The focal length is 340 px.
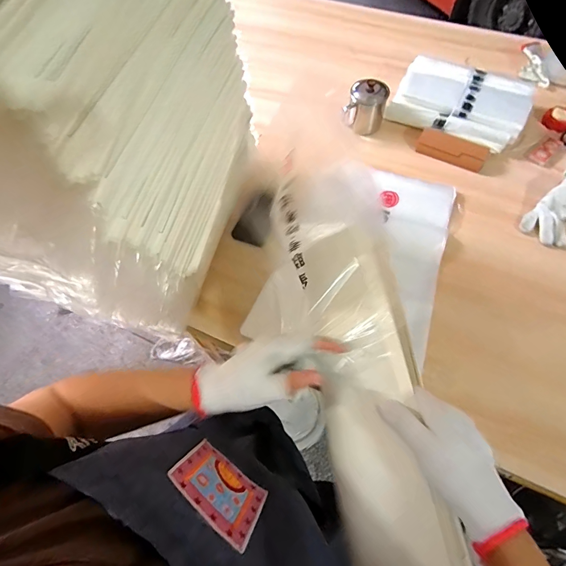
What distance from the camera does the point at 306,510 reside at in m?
0.35

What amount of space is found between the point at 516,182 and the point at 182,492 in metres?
0.86

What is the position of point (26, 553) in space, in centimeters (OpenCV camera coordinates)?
(-13.4, 14.1, 18.0)

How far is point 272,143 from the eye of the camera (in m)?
0.82

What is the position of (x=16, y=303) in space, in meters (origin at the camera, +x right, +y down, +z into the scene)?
(-1.255, 0.096, 1.621)

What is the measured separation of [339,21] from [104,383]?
1188mm

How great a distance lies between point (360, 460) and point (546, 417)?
380 millimetres

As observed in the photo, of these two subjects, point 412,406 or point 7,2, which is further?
point 412,406

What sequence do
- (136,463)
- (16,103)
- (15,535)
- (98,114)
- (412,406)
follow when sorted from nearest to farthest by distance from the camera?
(15,535), (16,103), (136,463), (98,114), (412,406)

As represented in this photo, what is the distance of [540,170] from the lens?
768mm

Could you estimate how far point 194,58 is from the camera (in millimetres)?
427

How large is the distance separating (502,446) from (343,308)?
0.36 meters

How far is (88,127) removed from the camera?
29.5cm

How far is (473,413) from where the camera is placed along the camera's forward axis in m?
0.56

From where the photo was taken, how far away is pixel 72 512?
0.21 meters

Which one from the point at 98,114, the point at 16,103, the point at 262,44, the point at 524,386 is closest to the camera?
the point at 16,103

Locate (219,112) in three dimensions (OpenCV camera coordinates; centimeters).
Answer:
(-9.8, -25.9, 52.5)

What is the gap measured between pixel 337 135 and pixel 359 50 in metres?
0.34

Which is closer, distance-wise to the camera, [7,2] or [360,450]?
[7,2]

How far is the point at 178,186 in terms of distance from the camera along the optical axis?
45.7 cm

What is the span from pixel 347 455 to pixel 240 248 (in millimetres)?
465

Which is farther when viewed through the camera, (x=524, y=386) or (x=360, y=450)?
(x=524, y=386)

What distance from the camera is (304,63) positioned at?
0.99m
